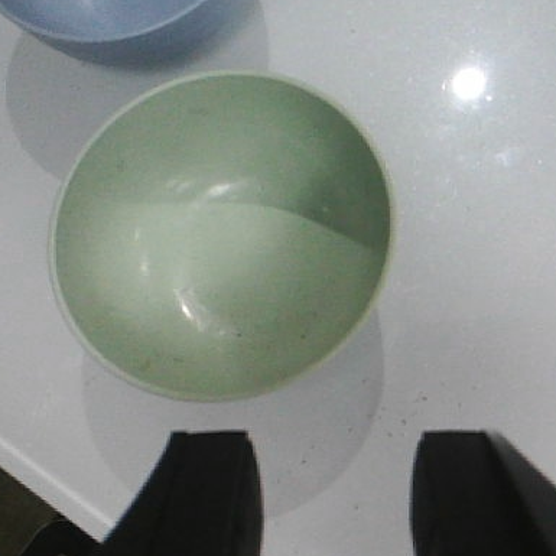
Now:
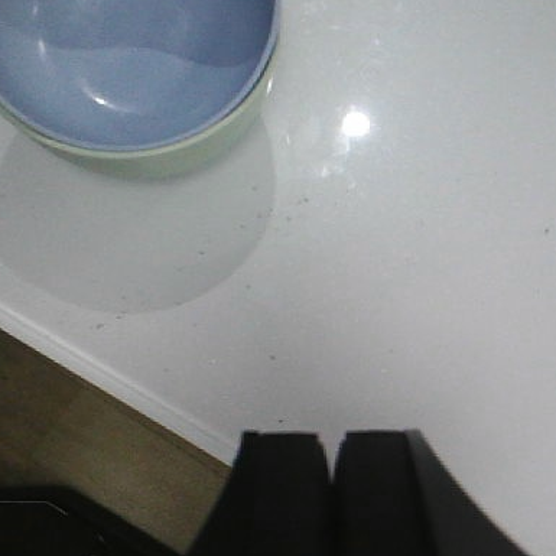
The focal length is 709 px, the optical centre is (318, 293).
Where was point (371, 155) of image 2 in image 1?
[499, 338]
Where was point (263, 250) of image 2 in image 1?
[372, 456]
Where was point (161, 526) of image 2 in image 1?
hidden
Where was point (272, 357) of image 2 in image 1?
out of view
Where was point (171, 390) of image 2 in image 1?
out of view
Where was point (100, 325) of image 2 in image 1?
hidden
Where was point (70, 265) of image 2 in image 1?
hidden
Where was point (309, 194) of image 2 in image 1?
[425, 386]
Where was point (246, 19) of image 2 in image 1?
[357, 204]
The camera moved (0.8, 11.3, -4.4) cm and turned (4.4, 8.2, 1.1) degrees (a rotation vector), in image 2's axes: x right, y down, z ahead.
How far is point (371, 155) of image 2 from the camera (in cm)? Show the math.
Same point in image 1: (499, 338)
Lens distortion: small
Without the rotation = (499, 338) rotated by (-4.4, -8.2, -1.1) degrees = (396, 389)
Disparity in y = 389 - 155 = 234 px
Pixels from centre = 389 - 293 = 96 px
Depth = (focal length * move down - pixels from centre * move ahead) / disparity = (709 * 11.3 - 96 * (-4.4)) / 234 = (8011.7 - (-422.4)) / 234 = 8434.1 / 234 = 36.0 cm
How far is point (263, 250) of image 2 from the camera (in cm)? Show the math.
Same point in image 1: (372, 456)
Lens distortion: small
Without the rotation = (372, 456) rotated by (-4.4, -8.2, -1.1) degrees = (274, 514)
Disparity in y = 514 - 250 = 264 px
Pixels from centre = 514 - 293 = 221 px
Depth = (focal length * move down - pixels from centre * move ahead) / disparity = (709 * 11.3 - 221 * (-4.4)) / 264 = (8011.7 - (-972.4)) / 264 = 8984.1 / 264 = 34.0 cm
